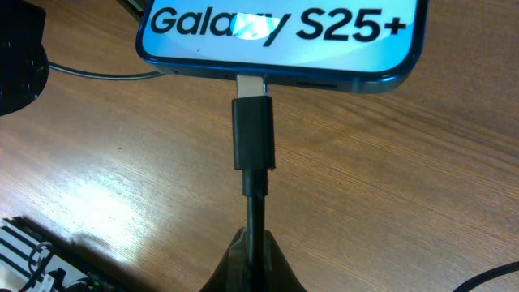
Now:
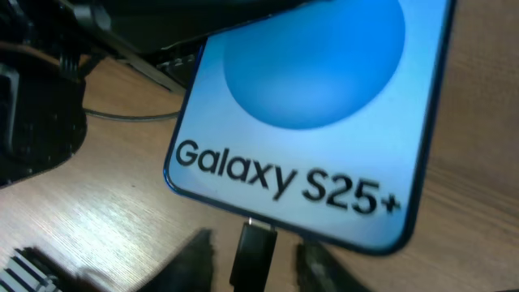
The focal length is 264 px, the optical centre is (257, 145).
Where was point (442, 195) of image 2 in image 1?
[438, 138]
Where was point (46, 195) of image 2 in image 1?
[29, 164]
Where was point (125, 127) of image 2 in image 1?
[105, 87]
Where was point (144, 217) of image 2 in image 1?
[135, 179]
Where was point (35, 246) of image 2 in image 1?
[24, 216]
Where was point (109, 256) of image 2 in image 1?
[101, 220]
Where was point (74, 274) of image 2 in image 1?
[68, 240]
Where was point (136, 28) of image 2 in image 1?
out of view
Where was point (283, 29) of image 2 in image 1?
out of view
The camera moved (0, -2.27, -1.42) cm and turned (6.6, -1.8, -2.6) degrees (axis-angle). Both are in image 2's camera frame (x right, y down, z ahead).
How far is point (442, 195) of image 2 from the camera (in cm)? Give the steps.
In image 1: (438, 138)
Lens distortion: small
Without the rotation = (438, 138) rotated by (-6.6, 1.8, 2.6) degrees = (451, 177)
Disparity in y = 177 − 195 = -18 px
Pixels from centre = 177 − 145 = 32 px
Depth = (focal length × move down − pixels from centre × move ahead) / disparity = (264 × (-2.27) − 32 × (-1.42)) / (-18) = (-599.28 − (-45.44)) / (-18) = -553.84 / (-18) = 30.8 cm
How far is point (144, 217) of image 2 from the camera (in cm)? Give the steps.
In image 1: (135, 179)
Lens distortion: small
Without the rotation = (135, 179) rotated by (-6.6, 1.8, 2.6) degrees = (140, 204)
Disparity in y = 204 − 217 = -13 px
Pixels from centre = 204 − 145 = 59 px
Depth = (focal length × move down − pixels from centre × move ahead) / disparity = (264 × (-2.27) − 59 × (-1.42)) / (-13) = (-599.28 − (-83.78)) / (-13) = -515.5 / (-13) = 39.7 cm
